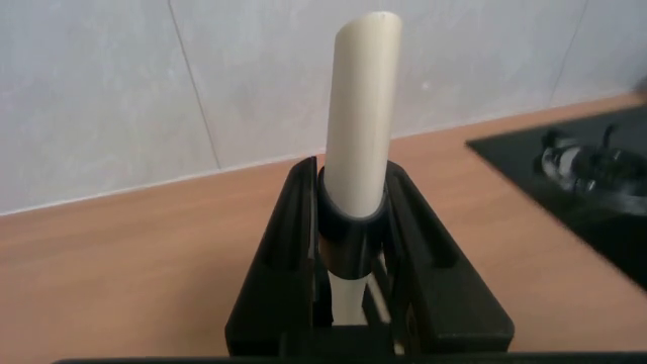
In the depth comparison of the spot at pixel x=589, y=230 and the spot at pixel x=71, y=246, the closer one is the spot at pixel x=589, y=230.
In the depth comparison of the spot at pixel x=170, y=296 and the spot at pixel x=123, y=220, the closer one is the spot at pixel x=170, y=296.
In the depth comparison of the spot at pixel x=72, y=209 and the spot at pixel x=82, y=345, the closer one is the spot at pixel x=82, y=345.
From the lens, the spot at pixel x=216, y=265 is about 47 cm away.
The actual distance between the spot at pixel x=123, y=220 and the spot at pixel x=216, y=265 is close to 21 cm.
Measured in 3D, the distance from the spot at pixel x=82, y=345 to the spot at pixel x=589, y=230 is 65 cm.
